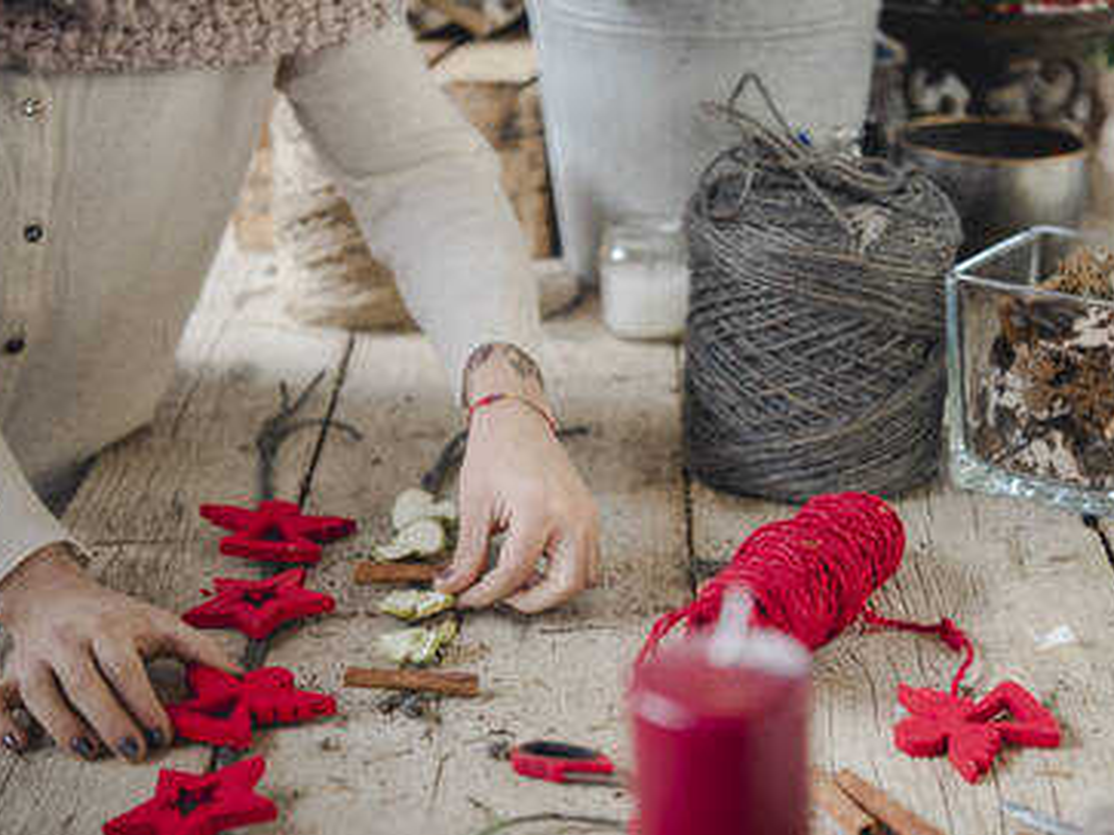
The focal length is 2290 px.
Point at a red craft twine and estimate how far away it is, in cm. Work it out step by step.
Location: (814, 578)
Endpoints: (655, 624), (897, 569)
Apparent span = √((897 - 655)² + (624 - 569)²) = 248 px
Actual span ≈ 14.0 cm
Depth = focal length × actual span / apparent span = 2290 × 14.0 / 248 = 129.3 cm
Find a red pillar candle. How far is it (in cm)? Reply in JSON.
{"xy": [725, 796], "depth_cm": 92.4}
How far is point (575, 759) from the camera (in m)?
1.18
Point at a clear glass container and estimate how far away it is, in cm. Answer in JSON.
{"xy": [1081, 369], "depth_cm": 138.1}
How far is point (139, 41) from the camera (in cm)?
138.9
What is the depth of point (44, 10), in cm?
135.2
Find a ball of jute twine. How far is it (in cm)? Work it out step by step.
Location: (814, 317)
Endpoints: (756, 78), (820, 492)
Apparent span = √((820 - 756)² + (492 - 78)²) = 419 px
Actual span ≈ 26.2 cm
Depth = focal length × actual span / apparent span = 2290 × 26.2 / 419 = 143.2 cm
